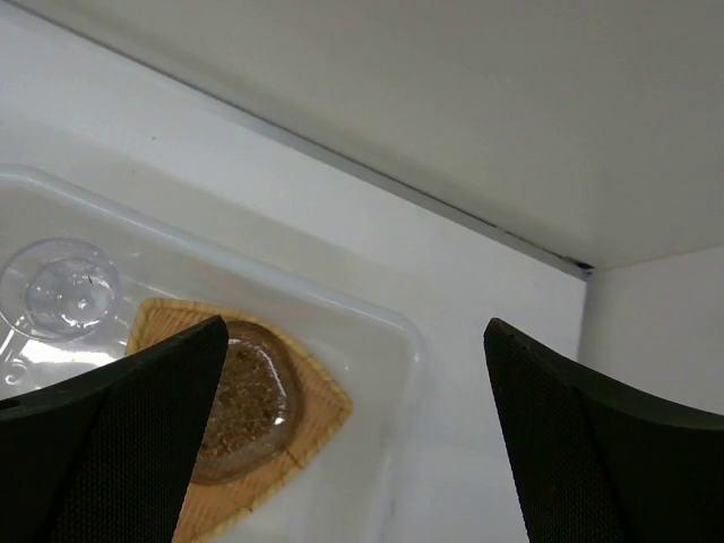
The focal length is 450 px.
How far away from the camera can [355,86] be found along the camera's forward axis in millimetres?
428

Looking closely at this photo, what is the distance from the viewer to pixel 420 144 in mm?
490

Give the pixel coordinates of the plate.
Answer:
(300, 436)

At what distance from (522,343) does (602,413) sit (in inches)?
1.73

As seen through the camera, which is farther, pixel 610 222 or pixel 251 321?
pixel 610 222

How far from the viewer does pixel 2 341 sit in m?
0.396

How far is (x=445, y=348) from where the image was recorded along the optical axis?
56.0cm

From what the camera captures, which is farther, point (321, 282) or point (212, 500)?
point (321, 282)

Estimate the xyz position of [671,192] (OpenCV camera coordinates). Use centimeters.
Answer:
(30.5, -7.7, 44.7)

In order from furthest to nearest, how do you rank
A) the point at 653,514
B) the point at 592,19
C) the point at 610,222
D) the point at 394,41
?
the point at 610,222 → the point at 394,41 → the point at 592,19 → the point at 653,514

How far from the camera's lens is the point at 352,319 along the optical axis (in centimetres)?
39.5

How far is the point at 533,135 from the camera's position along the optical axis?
422 millimetres

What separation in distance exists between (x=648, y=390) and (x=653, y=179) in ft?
0.902

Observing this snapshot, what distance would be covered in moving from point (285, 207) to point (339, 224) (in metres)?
0.067

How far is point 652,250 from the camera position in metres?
0.576

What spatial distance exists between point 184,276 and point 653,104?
16.72 inches

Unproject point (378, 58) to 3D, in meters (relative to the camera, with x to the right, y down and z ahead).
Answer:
(0.005, -0.182, 0.382)

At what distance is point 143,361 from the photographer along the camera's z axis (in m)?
0.101
